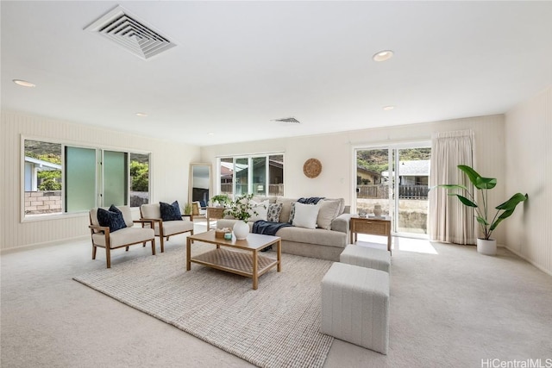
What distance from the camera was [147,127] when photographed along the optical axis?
4.93m

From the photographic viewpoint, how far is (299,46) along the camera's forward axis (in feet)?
6.67

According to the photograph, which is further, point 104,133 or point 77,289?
point 104,133

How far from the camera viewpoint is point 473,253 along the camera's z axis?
3.80 meters

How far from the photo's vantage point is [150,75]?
256 cm

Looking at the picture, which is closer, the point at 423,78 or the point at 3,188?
the point at 423,78

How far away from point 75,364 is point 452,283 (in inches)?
145

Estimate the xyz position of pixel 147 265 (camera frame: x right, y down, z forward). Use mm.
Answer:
(-1874, 1191, 3258)

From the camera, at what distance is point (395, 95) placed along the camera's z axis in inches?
124

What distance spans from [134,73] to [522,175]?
5.76 meters

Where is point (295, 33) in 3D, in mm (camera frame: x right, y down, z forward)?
(159, -1240, 1841)

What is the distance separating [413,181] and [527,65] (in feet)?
9.21

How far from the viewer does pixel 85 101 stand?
3.38 m

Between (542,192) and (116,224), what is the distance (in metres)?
6.29

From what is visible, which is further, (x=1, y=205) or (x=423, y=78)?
(x=1, y=205)

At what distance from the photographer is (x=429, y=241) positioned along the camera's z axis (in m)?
4.54

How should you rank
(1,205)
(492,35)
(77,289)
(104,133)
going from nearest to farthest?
(492,35) < (77,289) < (1,205) < (104,133)

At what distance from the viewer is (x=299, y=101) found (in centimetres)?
340

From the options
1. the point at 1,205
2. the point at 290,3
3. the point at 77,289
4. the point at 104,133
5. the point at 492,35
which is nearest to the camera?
the point at 290,3

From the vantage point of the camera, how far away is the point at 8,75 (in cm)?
257

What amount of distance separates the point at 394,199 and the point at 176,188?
236 inches

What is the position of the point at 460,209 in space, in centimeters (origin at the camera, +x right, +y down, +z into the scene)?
(359, 51, 438)

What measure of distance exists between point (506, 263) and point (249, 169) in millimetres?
5833
